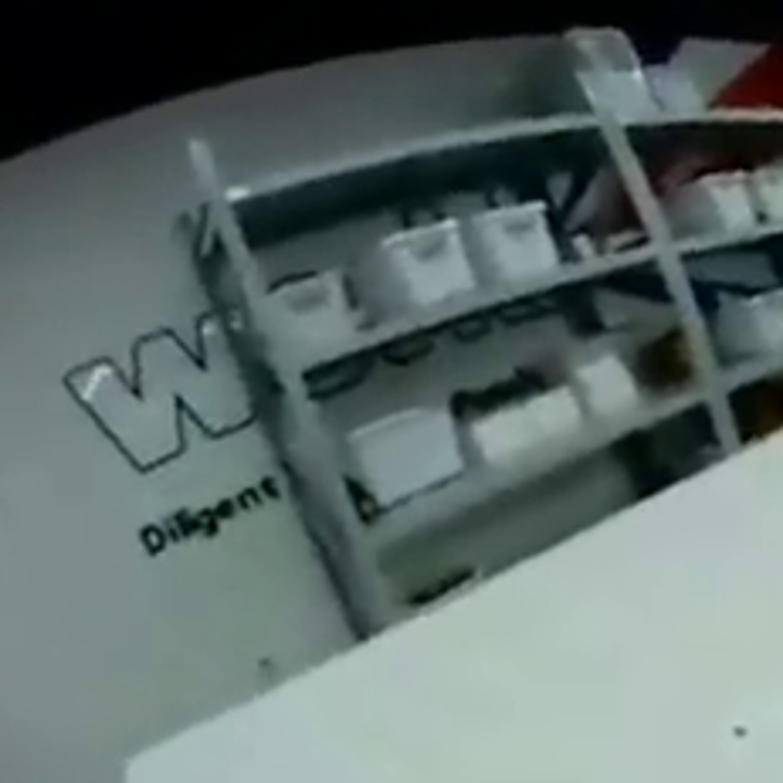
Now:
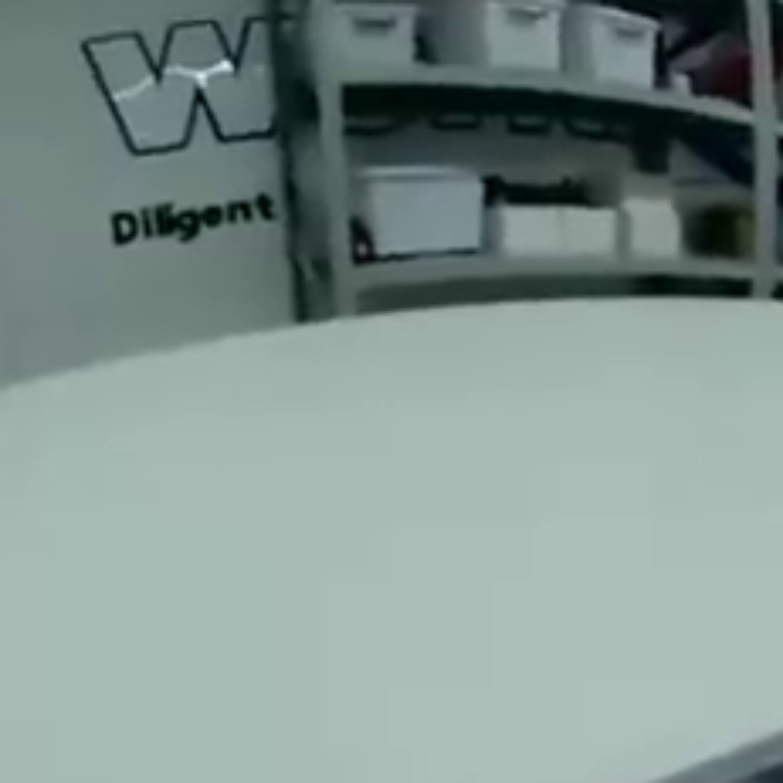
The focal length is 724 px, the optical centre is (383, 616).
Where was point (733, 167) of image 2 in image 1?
[656, 293]
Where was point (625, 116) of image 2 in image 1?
[547, 296]
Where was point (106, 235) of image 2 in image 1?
[139, 550]
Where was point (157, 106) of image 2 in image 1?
[146, 421]
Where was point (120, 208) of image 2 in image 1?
[144, 523]
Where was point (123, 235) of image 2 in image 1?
[154, 546]
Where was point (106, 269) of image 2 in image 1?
[148, 581]
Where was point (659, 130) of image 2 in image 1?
[581, 290]
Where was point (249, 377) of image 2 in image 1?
[336, 726]
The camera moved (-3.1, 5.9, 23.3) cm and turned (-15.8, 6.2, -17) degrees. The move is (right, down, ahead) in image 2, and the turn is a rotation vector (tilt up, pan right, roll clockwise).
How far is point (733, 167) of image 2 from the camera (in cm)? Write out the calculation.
Same point in image 1: (656, 293)
Lens distortion: too large to triangulate
Depth ≈ 241.5 cm
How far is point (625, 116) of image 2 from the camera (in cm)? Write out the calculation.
Same point in image 1: (547, 296)
Lens distortion: too large to triangulate
Depth ≈ 219.4 cm
